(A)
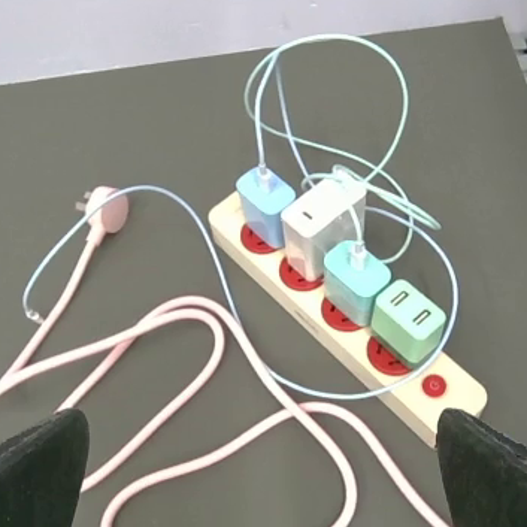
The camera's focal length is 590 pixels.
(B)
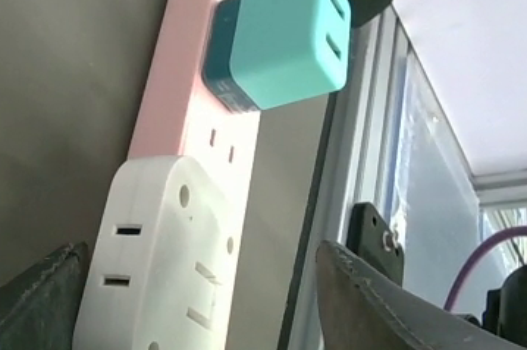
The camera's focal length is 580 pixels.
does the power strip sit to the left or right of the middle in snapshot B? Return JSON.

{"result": "left"}

